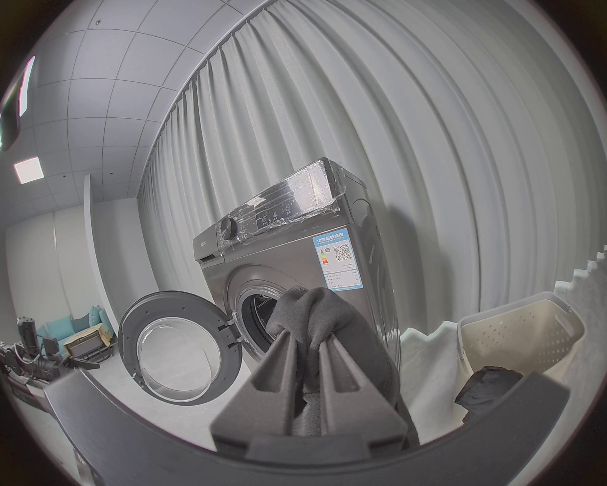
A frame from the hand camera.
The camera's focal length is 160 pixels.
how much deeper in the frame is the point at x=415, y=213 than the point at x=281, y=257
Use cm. 27.9
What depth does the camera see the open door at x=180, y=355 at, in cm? 41.3
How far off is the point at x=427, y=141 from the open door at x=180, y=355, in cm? 130.3
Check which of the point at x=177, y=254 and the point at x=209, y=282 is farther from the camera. point at x=177, y=254
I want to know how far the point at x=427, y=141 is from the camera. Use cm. 56.1
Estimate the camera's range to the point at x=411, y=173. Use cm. 62.8
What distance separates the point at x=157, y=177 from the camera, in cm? 193.1
